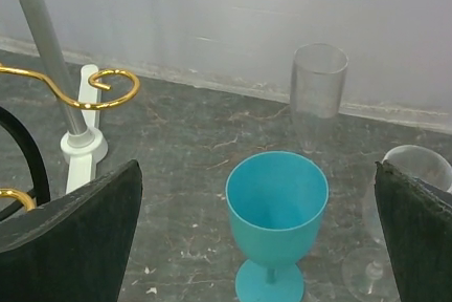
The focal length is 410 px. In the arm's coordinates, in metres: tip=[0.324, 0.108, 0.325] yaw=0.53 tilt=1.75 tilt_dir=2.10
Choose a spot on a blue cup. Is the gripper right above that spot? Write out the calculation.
Blue cup: at (276, 188)
Where the gripper would land: below the picture
Error right in the picture ≈ 0.021 m
Error up in the picture ≈ 0.151 m
Picture right, in the arm's axes = (cos(yaw), sin(yaw)) = (cos(0.53), sin(0.53)) = (0.863, 0.506)
Picture up, in the arm's axes = (-sin(yaw), cos(yaw)) = (-0.506, 0.863)
Move = error right × picture right + error up × picture up = 0.021 × (0.863, 0.506) + 0.151 × (-0.506, 0.863) = (-0.058, 0.141) m
Target = tip + move = (0.324, 0.108) + (-0.058, 0.141) = (0.266, 0.249) m
Length of the move = √((-0.058)² + 0.141²) = 0.152 m
Lined up (within 0.02 m)? 0.152 ≥ 0.02, so no
